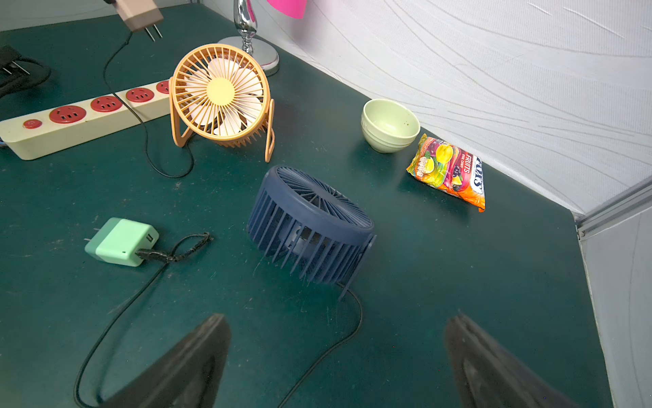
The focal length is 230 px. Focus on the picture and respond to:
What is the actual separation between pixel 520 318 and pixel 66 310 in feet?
1.811

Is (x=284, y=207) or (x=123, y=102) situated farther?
(x=123, y=102)

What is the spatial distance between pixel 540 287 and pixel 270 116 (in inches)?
20.01

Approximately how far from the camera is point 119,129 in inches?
14.24

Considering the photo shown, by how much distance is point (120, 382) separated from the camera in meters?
0.205

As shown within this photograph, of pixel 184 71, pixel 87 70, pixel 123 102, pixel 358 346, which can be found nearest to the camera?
pixel 358 346

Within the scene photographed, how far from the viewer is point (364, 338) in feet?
0.891

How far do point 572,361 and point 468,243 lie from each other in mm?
186

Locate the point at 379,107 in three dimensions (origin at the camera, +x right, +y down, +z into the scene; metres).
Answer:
(0.100, -0.180, 0.479)

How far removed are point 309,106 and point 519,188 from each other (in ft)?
1.688

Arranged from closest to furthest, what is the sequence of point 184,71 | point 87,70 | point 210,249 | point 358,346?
point 358,346, point 210,249, point 184,71, point 87,70

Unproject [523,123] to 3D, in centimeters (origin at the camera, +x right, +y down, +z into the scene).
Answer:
(40.9, -15.3, 48.8)

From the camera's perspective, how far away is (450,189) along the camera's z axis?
421 millimetres

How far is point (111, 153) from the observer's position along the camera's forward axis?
1.112ft

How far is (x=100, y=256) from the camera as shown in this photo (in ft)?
0.793

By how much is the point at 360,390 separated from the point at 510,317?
9.77 inches

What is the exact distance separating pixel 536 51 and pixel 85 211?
74.9 centimetres

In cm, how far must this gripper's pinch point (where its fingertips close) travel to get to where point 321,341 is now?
19.3

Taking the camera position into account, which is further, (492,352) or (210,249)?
(210,249)

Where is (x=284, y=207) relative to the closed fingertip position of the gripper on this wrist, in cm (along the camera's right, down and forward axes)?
(-4.7, -4.5, 10.9)

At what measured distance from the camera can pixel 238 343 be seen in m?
0.241

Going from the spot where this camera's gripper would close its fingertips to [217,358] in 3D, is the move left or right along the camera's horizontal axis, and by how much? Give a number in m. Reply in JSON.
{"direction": "left", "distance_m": 0.047}

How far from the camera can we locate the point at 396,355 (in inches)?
10.59

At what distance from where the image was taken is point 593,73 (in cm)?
40.3

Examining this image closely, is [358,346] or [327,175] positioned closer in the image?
[358,346]

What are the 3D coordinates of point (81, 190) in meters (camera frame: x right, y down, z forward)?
(-0.326, -0.012, 0.297)

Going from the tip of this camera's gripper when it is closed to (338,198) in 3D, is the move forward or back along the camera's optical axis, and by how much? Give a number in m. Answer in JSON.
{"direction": "forward", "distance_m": 0.184}
